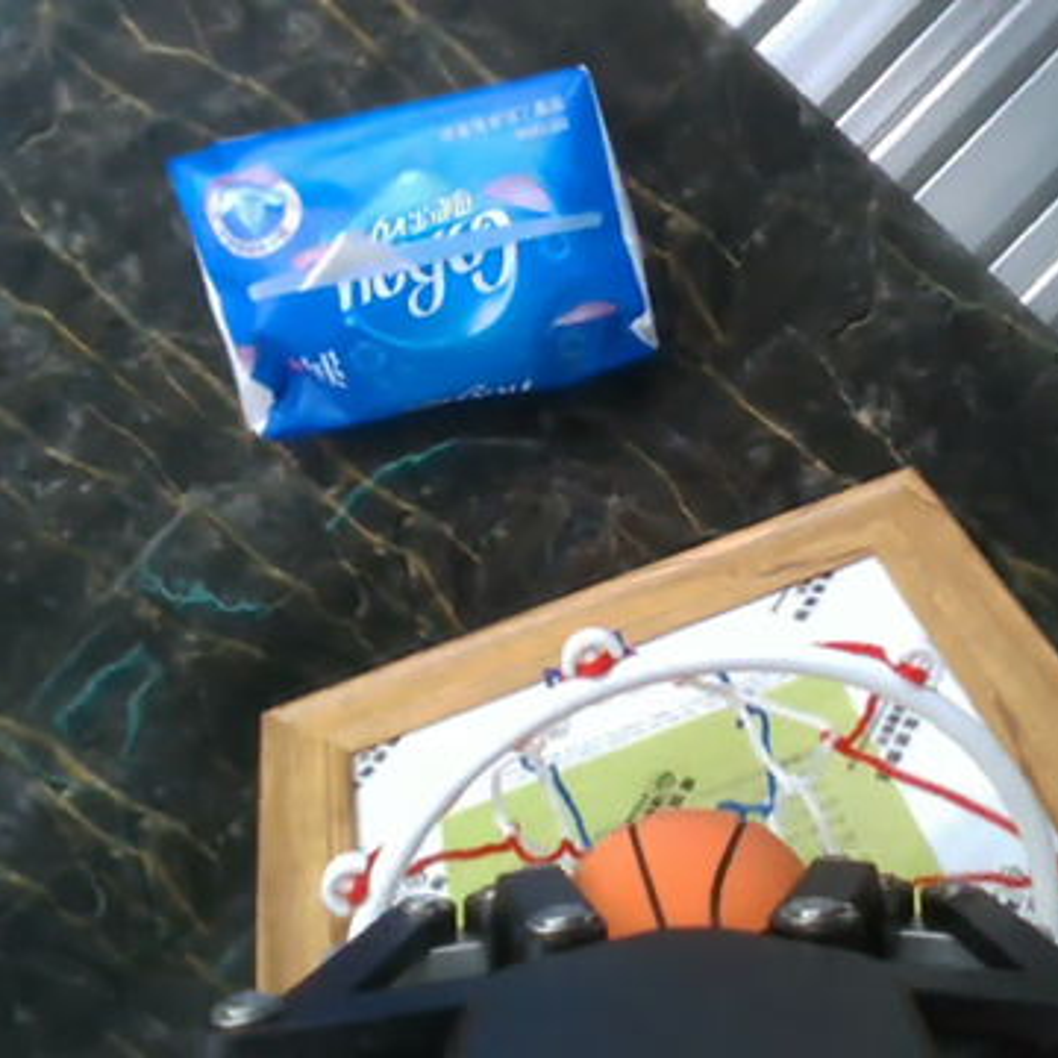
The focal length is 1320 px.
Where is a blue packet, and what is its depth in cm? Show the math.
Location: (418, 248)
Edges: (212, 302), (629, 213)
Apparent size = sqrt((629 - 212)**2 + (302 - 213)**2) = 426 px
Actual size ~ 13.8 cm
Depth = focal length * actual size / apparent size = 1320 * 13.8 / 426 = 42.8 cm
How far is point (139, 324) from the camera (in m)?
0.471
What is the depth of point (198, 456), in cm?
47.9
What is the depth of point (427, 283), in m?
0.428
